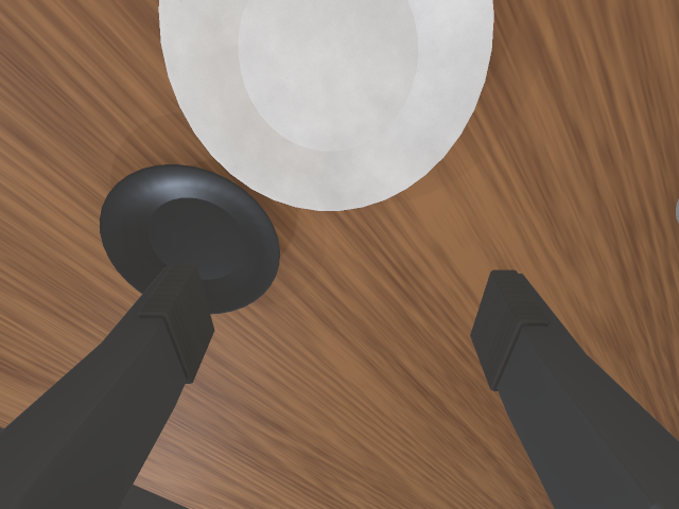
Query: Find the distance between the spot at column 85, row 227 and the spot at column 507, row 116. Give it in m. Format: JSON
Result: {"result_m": 0.420}
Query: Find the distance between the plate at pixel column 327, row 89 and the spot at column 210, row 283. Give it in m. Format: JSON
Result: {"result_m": 0.237}
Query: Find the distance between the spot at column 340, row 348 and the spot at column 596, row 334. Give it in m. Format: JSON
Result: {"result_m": 0.338}
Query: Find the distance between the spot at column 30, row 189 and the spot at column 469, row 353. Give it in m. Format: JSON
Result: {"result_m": 0.527}
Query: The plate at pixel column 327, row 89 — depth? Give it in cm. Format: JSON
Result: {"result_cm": 28.9}
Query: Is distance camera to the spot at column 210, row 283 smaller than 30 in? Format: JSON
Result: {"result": true}
